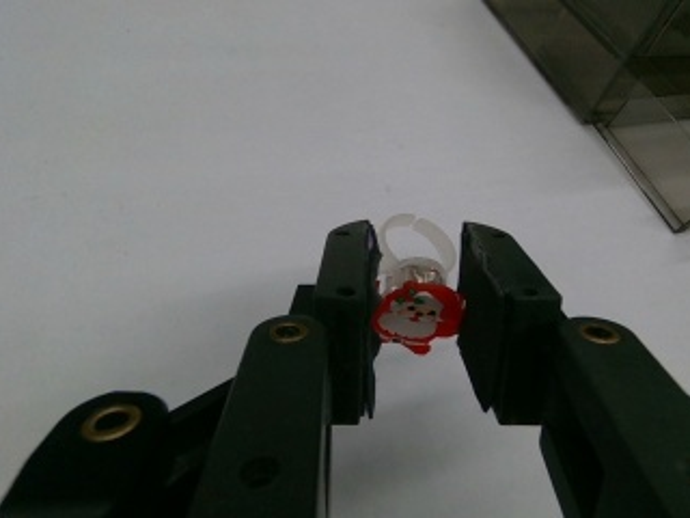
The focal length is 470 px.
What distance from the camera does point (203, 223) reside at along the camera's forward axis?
16.7cm

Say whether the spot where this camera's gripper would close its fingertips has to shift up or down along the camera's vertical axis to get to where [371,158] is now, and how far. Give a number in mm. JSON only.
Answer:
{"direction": "up", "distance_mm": 44}

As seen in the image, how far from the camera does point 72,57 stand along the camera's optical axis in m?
0.207

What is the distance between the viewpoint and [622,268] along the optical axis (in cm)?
18.0

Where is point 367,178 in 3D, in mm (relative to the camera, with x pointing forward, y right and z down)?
(190, 10, -33)

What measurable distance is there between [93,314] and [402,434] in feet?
0.319

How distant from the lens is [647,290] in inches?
6.91

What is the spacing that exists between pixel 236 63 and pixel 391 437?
0.580 ft

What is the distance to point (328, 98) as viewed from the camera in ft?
0.706

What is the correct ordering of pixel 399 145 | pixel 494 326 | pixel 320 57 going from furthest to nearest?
pixel 320 57 → pixel 399 145 → pixel 494 326

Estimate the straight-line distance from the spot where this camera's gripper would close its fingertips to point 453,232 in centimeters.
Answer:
7.4

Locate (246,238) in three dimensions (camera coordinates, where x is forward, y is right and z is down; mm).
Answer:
(166, -34, -7)

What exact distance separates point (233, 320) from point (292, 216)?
4.5 centimetres

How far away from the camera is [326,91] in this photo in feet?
0.713

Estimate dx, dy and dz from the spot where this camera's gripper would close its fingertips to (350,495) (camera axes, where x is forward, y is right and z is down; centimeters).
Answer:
(1.4, -1.8, 6.1)

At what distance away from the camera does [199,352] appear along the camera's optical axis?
0.141 m

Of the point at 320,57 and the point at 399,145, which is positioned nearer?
the point at 399,145

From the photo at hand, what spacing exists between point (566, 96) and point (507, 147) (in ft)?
0.192

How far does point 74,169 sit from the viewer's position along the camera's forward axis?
173 millimetres

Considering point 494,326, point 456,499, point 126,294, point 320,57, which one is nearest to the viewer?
point 494,326

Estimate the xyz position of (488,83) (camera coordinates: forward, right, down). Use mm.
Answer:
(240, 75, -92)

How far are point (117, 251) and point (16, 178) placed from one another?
48mm

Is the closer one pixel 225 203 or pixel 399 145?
pixel 225 203

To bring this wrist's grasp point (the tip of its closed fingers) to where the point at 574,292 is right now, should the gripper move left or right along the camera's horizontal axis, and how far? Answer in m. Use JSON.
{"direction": "right", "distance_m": 0.068}

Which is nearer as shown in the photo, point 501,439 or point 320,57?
point 501,439

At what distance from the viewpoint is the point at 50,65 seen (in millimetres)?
202

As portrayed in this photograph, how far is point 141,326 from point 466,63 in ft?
0.676
